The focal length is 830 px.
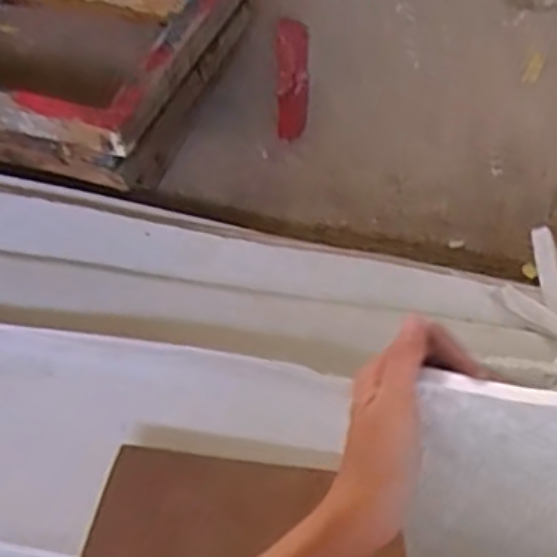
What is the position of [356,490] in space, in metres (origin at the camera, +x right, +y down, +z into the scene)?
(0.037, 0.100, 0.383)

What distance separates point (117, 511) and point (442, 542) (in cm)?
33.1

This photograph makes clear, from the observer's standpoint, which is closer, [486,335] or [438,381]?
[438,381]

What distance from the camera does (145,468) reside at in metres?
0.715

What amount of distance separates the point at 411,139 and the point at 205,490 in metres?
0.551

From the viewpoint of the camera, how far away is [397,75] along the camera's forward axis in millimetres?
1142

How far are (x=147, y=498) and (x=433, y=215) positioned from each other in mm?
485

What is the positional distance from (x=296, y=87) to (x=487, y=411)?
0.838 metres

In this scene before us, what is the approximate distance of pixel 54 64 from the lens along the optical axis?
4.548ft

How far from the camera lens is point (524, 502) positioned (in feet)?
1.368

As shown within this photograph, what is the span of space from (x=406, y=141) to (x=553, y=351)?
0.405m

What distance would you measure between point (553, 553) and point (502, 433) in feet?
0.307

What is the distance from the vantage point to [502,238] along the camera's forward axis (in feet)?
3.142

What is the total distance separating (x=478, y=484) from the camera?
1.379 ft

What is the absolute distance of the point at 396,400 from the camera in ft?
1.278

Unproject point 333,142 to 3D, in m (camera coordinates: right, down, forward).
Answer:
(0.075, -0.174, 1.092)

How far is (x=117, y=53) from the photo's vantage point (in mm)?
1353

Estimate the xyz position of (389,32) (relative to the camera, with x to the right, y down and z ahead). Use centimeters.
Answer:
(16.2, -35.1, 120.8)

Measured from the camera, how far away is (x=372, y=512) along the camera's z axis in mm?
383
